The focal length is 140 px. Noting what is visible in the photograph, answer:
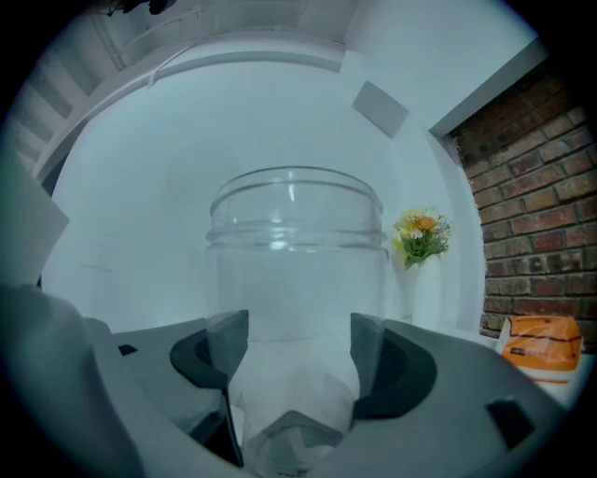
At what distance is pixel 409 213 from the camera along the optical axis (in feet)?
0.935

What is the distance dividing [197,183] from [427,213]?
0.588 meters

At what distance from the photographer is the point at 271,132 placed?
381 millimetres

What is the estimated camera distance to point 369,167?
42.1cm

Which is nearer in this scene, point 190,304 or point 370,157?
point 190,304

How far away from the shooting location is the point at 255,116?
0.383m

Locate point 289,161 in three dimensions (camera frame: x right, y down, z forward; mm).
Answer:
(-27, -222, 373)

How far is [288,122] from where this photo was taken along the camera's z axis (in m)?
0.398

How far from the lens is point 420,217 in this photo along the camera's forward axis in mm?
263

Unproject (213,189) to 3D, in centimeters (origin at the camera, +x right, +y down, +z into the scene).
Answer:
(-22.6, -13.0, 32.6)

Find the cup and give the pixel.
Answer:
[296, 272]

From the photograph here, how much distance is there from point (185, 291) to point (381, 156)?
0.753 meters

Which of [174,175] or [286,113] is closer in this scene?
[174,175]

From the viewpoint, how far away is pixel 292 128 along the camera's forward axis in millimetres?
396

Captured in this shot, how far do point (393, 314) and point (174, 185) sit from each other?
2.471ft

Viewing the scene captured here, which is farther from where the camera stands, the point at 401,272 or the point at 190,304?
the point at 401,272

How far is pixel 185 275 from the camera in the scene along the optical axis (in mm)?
286

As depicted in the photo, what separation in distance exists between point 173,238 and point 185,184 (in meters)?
0.153
